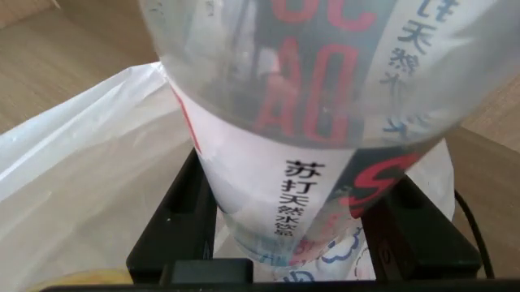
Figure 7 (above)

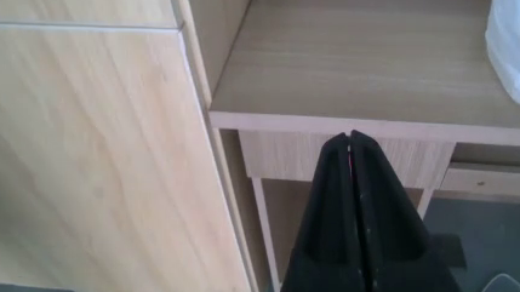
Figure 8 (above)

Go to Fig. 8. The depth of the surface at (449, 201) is 1080 millimeters.
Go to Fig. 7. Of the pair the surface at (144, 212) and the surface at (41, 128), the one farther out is the surface at (144, 212).
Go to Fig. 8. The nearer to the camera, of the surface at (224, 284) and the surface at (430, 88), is the surface at (430, 88).
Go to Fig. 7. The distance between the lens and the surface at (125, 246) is 225 millimeters.
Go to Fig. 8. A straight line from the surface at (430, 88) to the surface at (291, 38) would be 206 millimeters long.
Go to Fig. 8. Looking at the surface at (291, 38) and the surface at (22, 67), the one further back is the surface at (291, 38).
